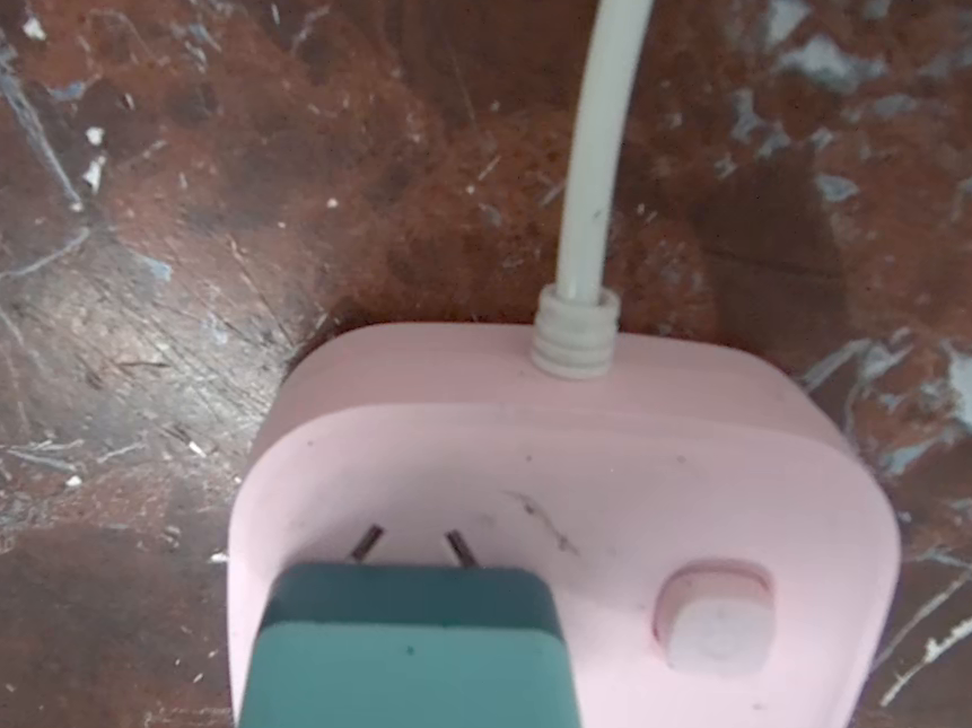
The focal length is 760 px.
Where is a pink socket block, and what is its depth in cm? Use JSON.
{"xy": [668, 485], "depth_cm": 10.3}
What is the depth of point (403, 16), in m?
0.11
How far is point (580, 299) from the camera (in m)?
0.11
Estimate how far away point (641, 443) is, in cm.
10.2
